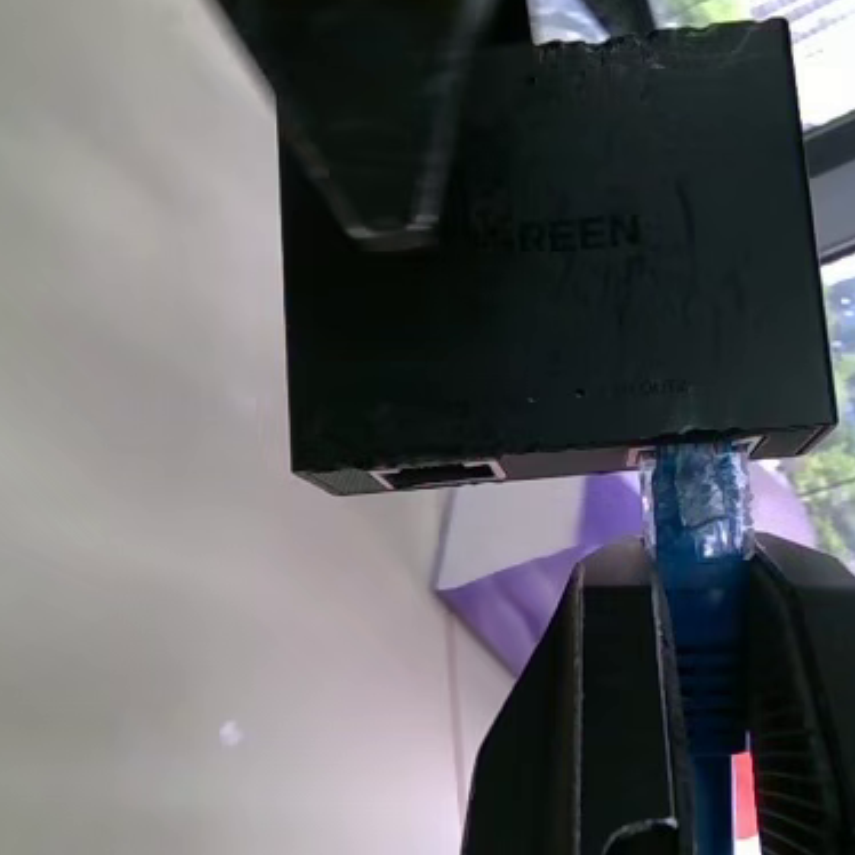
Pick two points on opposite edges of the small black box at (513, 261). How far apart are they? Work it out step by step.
Physical size ≈ 5.5 cm
Edge pixels: (286, 281), (812, 235)
Size in the image = √((812 − 286)² + (281 − 235)²) = 528 px
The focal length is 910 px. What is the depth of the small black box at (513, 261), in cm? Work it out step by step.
Distance = focal length × physical size ÷ size in the image = 910 × 5.5 ÷ 528 = 9.5 cm
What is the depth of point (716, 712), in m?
0.089
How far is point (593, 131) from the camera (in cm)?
9.5
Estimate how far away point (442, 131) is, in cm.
8.6
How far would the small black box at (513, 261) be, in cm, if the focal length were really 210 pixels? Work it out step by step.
Distance = focal length × physical size ÷ size in the image = 210 × 5.5 ÷ 528 = 2.2 cm
